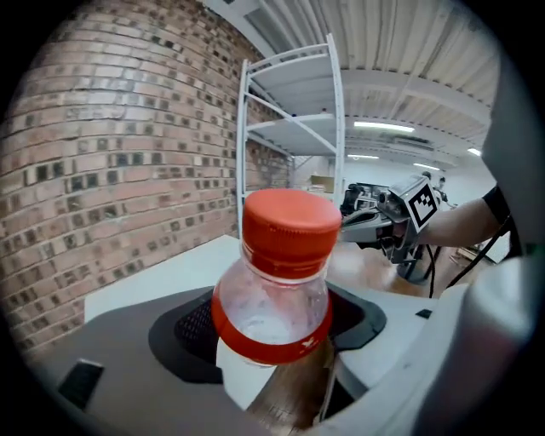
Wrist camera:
Less than 6.9 meters from the camera: is that where pixel column 347, row 174 is?
(a) Yes
(b) No
a
0.4 meters — is pixel column 238, row 103 closer than that to the camera?
(a) No
(b) Yes
a
which one is more distant pixel column 246, row 181 or pixel column 153, row 232
(a) pixel column 246, row 181
(b) pixel column 153, row 232
a
